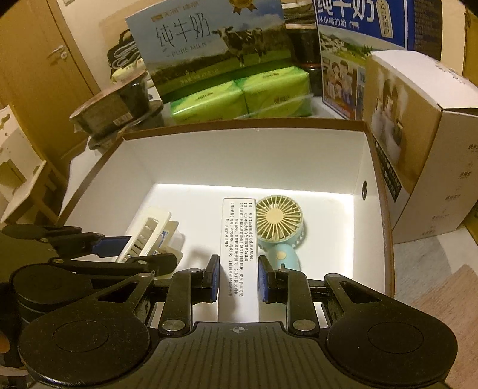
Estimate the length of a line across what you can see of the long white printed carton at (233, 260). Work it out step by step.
Actual size: about 2.2 cm
Edges: (220, 260), (257, 260)
Apparent size = 257 - 220 = 37 px
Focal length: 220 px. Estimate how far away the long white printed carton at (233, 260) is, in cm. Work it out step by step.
Distance = focal length * actual size / apparent size = 220 * 2.2 / 37 = 13.1 cm
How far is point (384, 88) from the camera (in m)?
0.157
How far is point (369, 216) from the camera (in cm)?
18.1
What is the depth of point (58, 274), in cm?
9.1
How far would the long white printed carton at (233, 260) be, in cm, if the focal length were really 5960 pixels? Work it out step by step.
Distance = focal length * actual size / apparent size = 5960 * 2.2 / 37 = 354.4 cm
